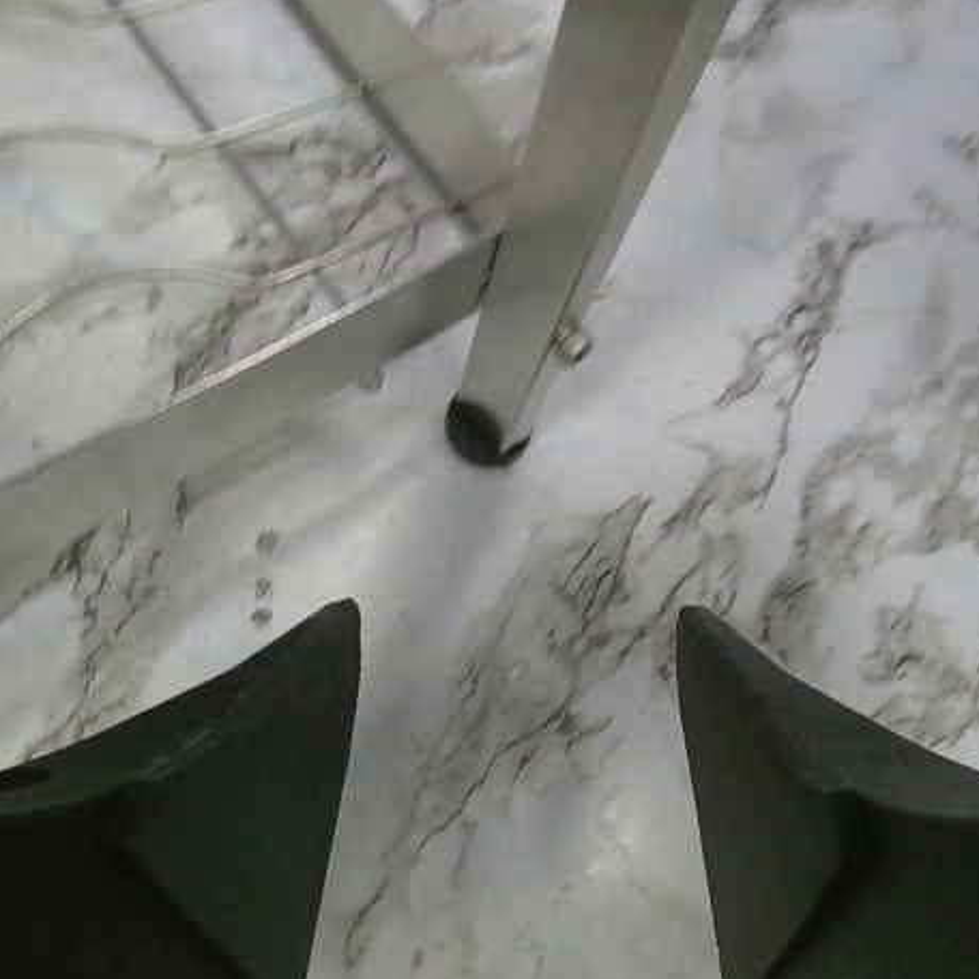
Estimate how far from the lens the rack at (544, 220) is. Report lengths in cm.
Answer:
14.8
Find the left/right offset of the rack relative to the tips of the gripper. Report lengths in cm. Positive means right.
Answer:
0.5
